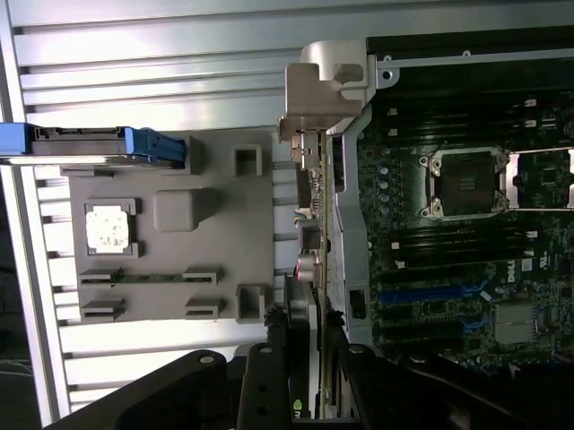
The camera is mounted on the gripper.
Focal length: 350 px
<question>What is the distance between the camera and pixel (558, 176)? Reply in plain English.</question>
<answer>Approximately 37.8 centimetres.</answer>
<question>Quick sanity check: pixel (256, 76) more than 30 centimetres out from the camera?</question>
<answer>Yes</answer>
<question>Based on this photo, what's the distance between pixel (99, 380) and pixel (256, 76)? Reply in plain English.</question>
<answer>I'd say 39.2 centimetres.</answer>
